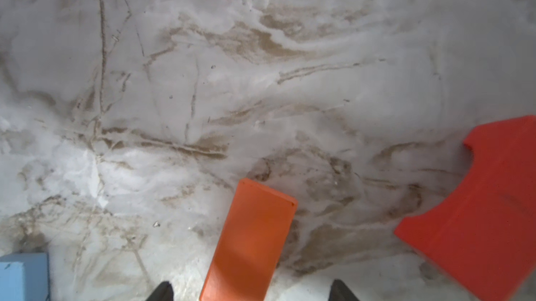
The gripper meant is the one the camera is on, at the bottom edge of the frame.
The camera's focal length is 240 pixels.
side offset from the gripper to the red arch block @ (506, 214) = right: 0.09 meters
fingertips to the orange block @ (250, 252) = 0.02 meters
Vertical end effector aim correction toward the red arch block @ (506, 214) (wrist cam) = up
